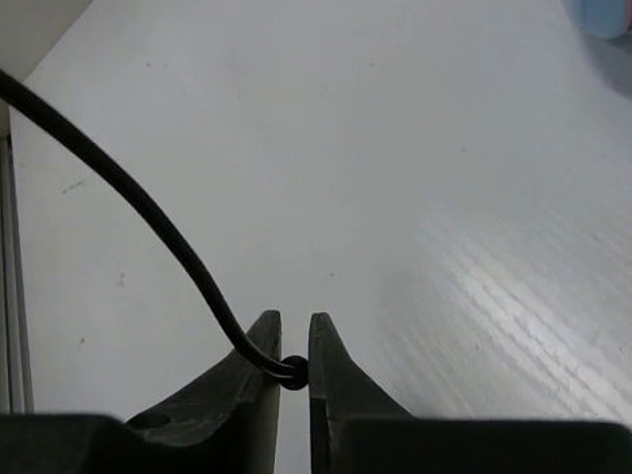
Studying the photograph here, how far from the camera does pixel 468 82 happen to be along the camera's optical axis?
22.0cm

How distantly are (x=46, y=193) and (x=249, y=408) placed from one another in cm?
38.9

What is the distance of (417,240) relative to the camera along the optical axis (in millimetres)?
199

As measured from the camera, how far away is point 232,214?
268 mm

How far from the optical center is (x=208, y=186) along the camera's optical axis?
11.45 inches

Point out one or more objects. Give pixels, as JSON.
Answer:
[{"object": "thin black cable", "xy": [142, 209]}]

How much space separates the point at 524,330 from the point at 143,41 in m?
0.39

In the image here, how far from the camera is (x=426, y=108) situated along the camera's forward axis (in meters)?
0.23

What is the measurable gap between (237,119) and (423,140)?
4.97 inches

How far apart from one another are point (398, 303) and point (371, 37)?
0.483ft

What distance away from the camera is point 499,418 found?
0.15 m

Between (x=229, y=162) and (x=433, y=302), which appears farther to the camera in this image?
(x=229, y=162)

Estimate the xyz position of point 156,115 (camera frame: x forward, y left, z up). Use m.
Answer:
(0.362, 0.108, 0.083)

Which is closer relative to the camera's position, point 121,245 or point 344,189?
point 344,189

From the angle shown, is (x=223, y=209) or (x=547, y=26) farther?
(x=223, y=209)

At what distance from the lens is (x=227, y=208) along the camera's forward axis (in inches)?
10.73

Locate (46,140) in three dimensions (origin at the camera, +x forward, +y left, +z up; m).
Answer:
(0.456, 0.232, 0.083)

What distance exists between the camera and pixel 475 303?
0.17 meters
